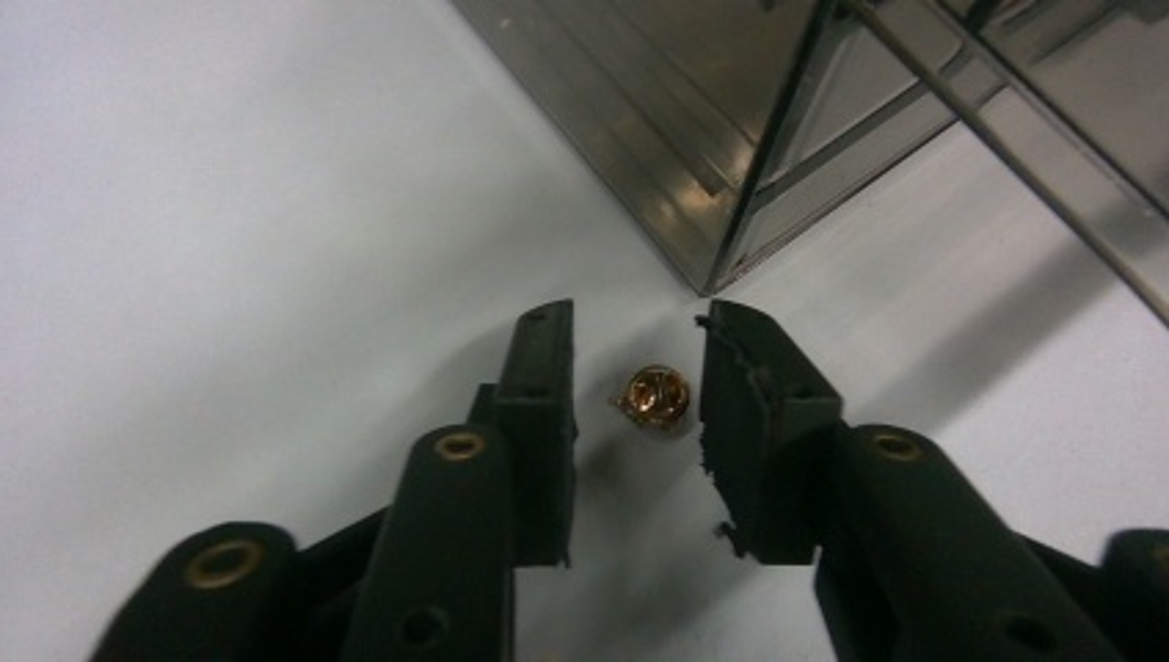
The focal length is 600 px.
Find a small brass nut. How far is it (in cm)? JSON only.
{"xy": [654, 398], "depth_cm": 10.9}
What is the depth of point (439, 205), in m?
0.13
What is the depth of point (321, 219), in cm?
12.9
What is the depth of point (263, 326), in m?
0.12
